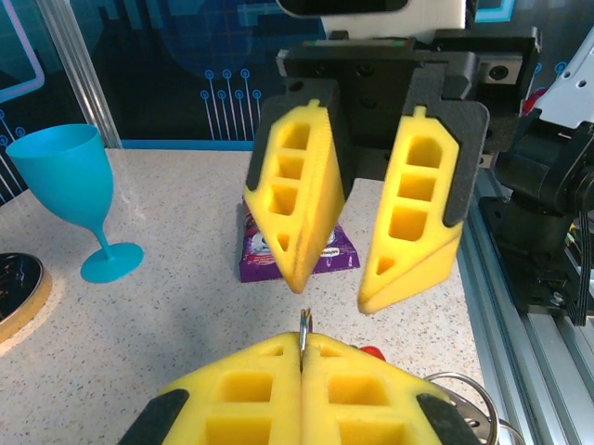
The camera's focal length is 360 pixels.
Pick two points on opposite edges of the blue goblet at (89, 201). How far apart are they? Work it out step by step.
True size ≈ 18.1 cm
Edges: (45, 130), (131, 270)
Size in pixels = √((131 - 45)² + (270 - 130)²) = 164 px
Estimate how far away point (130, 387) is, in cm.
31.3
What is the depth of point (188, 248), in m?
0.465
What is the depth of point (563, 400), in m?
0.277
